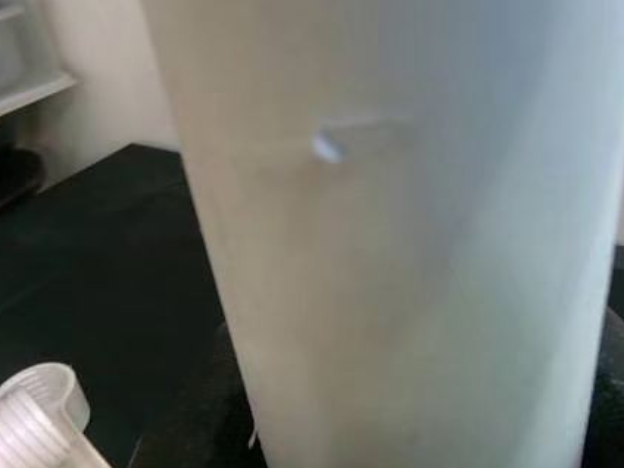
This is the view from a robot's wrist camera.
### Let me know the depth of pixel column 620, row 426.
Looks like 5.8 cm.

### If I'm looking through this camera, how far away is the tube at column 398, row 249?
Around 5.1 cm.

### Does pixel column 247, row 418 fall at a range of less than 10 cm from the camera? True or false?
True.

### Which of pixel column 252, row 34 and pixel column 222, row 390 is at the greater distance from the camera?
Pixel column 222, row 390 is further away.

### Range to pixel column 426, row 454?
Estimated at 5.3 cm.

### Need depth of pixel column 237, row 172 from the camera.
It's roughly 5.3 cm from the lens.

